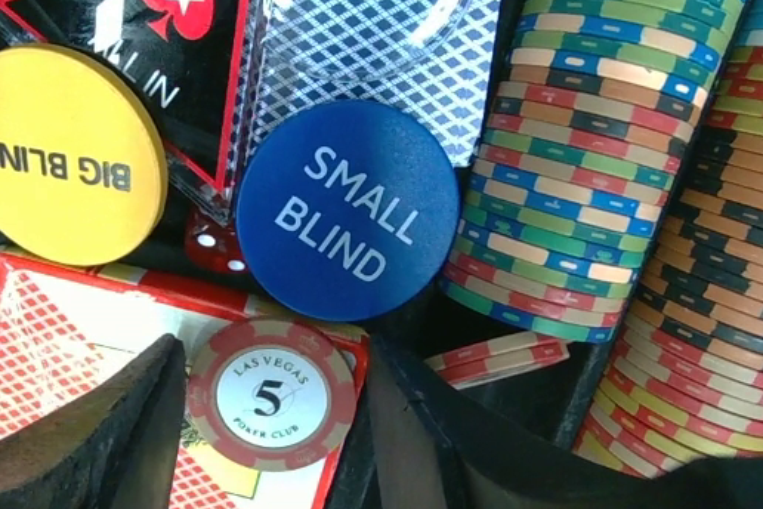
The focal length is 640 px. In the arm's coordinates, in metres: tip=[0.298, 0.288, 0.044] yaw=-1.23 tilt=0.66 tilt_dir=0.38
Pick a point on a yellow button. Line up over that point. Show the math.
Yellow button: pixel (58, 153)
Where the gripper would land: (279, 345)
Gap right in the picture ≈ -0.046 m
Gap up in the picture ≈ 0.044 m
Picture right, in the arm's axes = (cos(yaw), sin(yaw)) = (cos(-1.23), sin(-1.23)) = (0.334, -0.942)
Picture up, in the arm's axes = (-sin(yaw), cos(yaw)) = (0.942, 0.334)
Move = gap right · picture right + gap up · picture up = -0.046 · (0.334, -0.942) + 0.044 · (0.942, 0.334) = (0.026, 0.058) m
Goal = tip + move = (0.298, 0.288) + (0.026, 0.058) = (0.324, 0.346) m
Distance to move = √(0.026² + 0.058²) = 0.064 m
Lined up already (within 0.02 m)? 0.064 ≥ 0.02, so no
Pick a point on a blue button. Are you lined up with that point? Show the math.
Blue button: pixel (345, 215)
Where the gripper would land: (279, 345)
Gap right in the picture ≈ 0.013 m
Gap up in the picture ≈ 0.031 m
Picture right, in the arm's axes = (cos(yaw), sin(yaw)) = (cos(-1.23), sin(-1.23)) = (0.334, -0.942)
Picture up, in the arm's axes = (-sin(yaw), cos(yaw)) = (0.942, 0.334)
Move = gap right · picture right + gap up · picture up = 0.013 · (0.334, -0.942) + 0.031 · (0.942, 0.334) = (0.034, -0.002) m
Goal = tip + move = (0.298, 0.288) + (0.034, -0.002) = (0.332, 0.286) m
Distance to move = √(0.034² + (-0.002)²) = 0.034 m
Lined up (within 0.02 m)? 0.034 ≥ 0.02, so no
